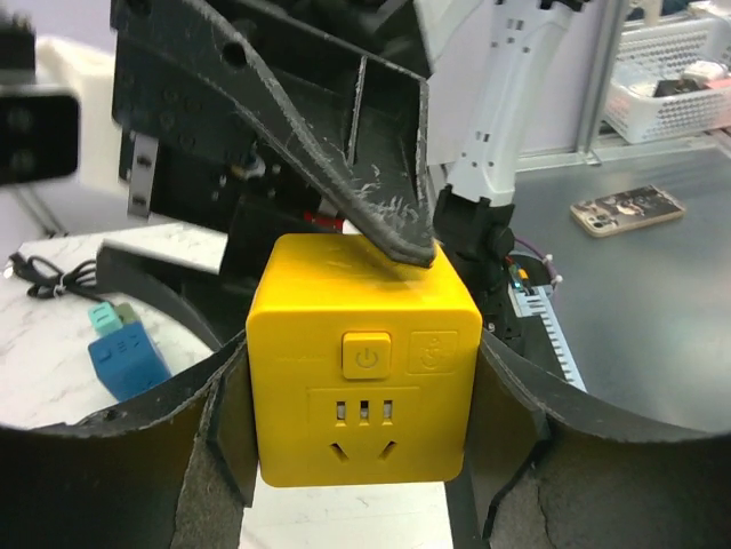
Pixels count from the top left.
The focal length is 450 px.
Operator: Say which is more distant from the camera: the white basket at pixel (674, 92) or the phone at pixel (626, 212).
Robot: The white basket is the more distant one.
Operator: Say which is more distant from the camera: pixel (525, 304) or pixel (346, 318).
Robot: Pixel (525, 304) is the more distant one.
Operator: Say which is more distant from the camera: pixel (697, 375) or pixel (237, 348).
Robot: Pixel (697, 375) is the more distant one.
